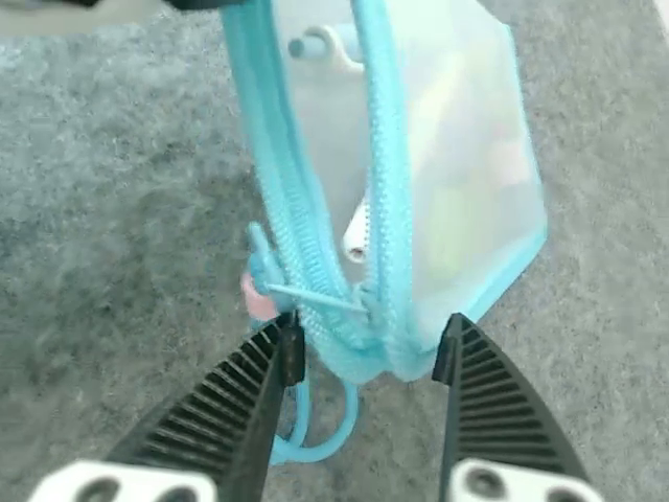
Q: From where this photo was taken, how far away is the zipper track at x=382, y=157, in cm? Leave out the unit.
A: 11.4
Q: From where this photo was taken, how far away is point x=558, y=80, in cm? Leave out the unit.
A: 30.5
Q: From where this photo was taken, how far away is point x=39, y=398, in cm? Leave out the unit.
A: 17.5
